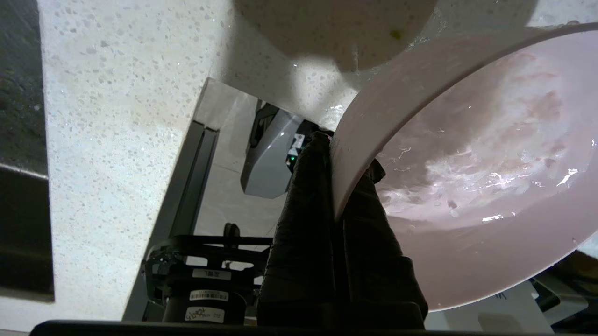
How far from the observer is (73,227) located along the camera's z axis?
0.307 metres

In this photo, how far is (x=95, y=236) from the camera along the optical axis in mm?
323

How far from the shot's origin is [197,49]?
7.63 inches

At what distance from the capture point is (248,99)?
8.84 inches

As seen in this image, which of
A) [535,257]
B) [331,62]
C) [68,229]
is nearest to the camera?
[535,257]

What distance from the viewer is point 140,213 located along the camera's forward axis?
301mm

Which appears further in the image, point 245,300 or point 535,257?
point 245,300

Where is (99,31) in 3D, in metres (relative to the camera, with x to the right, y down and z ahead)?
(-0.121, -0.083, 0.179)

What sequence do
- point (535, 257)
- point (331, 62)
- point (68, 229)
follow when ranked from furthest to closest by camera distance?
1. point (68, 229)
2. point (331, 62)
3. point (535, 257)

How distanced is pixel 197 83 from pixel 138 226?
0.617ft

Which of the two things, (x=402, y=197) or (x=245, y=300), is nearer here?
(x=402, y=197)

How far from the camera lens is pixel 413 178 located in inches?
6.34

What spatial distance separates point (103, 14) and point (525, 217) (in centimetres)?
26.1

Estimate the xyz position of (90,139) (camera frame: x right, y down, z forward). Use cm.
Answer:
(-16.2, -2.5, 23.0)

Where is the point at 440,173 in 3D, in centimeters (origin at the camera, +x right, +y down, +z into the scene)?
(7.2, 0.1, 15.9)

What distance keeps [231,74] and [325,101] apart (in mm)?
72

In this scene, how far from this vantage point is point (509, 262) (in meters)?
0.162

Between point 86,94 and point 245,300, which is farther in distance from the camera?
point 245,300

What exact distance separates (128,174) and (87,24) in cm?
12.6

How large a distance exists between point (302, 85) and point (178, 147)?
113 millimetres

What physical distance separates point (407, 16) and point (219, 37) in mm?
120

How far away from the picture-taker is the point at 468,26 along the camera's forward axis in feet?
0.662

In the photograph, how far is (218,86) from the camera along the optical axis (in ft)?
0.702
